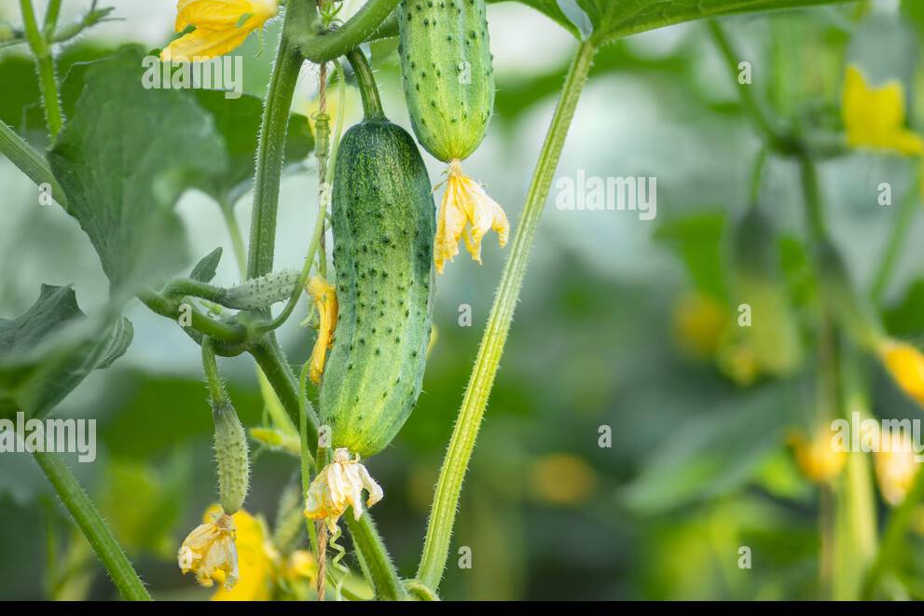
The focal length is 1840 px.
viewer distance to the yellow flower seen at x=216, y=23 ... 55.4 centimeters
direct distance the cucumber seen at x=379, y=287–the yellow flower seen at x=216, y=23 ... 9.4 centimeters
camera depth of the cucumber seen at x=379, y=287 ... 54.2 centimeters
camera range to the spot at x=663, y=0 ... 62.3 centimeters
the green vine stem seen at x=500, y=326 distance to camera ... 56.4 centimeters
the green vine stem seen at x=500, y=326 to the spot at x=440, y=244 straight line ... 3.2 centimeters
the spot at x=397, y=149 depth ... 55.3 centimeters
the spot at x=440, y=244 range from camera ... 55.7 centimeters
